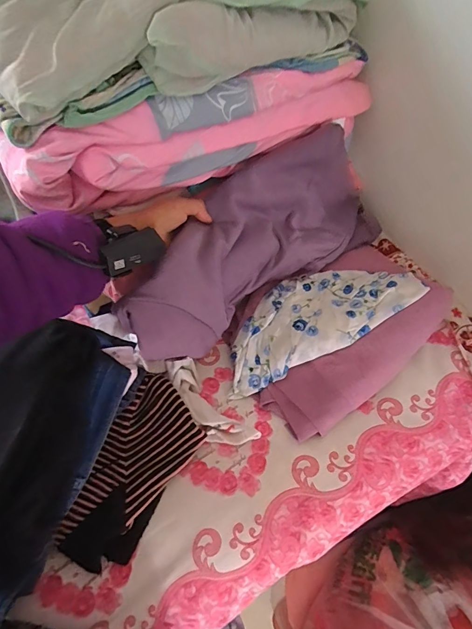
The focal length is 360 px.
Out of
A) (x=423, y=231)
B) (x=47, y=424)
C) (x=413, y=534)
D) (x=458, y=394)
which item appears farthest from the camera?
(x=423, y=231)

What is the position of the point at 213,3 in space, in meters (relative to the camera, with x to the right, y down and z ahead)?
(-0.024, -0.332, 0.388)

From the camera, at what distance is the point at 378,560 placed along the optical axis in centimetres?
58.3

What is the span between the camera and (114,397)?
42.5cm

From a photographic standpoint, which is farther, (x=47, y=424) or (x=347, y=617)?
(x=347, y=617)

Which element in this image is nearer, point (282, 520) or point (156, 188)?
point (282, 520)

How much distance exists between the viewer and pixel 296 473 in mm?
467

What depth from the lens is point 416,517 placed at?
0.59m

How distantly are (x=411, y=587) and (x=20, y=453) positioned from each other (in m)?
0.57

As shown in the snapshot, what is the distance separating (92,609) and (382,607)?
409 mm

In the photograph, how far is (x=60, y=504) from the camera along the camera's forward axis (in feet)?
1.25

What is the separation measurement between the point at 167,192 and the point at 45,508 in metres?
0.41

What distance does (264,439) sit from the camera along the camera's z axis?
496 millimetres

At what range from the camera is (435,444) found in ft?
1.61

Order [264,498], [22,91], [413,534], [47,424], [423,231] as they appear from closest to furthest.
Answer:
1. [22,91]
2. [47,424]
3. [264,498]
4. [413,534]
5. [423,231]

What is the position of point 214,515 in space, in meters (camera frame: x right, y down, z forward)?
(-0.026, 0.245, 0.445)

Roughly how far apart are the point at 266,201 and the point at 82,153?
26.5cm

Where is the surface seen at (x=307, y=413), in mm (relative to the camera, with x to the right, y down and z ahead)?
(97, 135, 499)

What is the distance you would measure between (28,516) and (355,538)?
1.718ft

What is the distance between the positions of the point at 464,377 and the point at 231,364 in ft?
1.14

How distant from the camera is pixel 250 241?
550mm

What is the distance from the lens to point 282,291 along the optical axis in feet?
1.96

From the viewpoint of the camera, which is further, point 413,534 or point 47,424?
point 413,534
